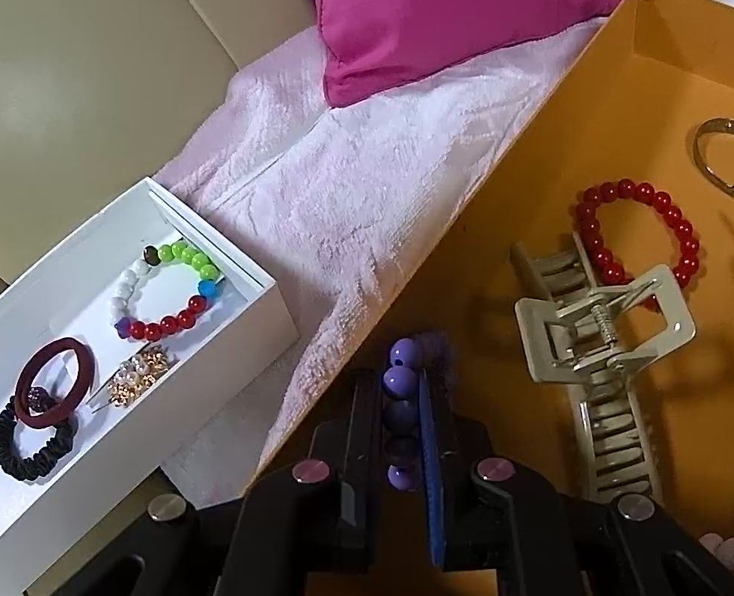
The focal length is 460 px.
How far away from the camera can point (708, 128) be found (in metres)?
0.196

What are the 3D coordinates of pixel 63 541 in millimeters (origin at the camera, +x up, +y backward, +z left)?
(-113, -153, 139)

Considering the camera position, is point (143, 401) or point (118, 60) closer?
point (143, 401)

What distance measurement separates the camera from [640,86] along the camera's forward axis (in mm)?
232

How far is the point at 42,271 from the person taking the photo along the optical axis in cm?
22.0

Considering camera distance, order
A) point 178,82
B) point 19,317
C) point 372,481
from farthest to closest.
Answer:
point 178,82 → point 19,317 → point 372,481

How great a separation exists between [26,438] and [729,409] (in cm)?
32.3

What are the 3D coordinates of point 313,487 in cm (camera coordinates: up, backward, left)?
(-3.5, -7.9, 1.0)

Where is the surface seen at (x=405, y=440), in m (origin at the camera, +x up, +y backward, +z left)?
(-0.038, -0.118, -0.010)

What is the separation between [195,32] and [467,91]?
0.633ft

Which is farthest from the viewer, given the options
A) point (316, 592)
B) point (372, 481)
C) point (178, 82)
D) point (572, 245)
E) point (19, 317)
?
point (178, 82)

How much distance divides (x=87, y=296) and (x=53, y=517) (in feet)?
0.446

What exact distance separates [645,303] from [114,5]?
0.361 meters

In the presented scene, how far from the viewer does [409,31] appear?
245 millimetres

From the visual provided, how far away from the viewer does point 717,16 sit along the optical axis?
7.34 inches

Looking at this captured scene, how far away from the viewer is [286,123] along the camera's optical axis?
0.273 meters

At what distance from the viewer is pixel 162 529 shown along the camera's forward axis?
0.218ft

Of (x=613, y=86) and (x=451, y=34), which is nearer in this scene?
(x=613, y=86)

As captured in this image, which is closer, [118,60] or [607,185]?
[607,185]

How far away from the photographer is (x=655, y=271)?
117 mm

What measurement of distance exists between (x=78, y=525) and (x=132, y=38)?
0.293m

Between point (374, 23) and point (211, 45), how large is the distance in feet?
0.393

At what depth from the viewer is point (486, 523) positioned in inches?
2.84
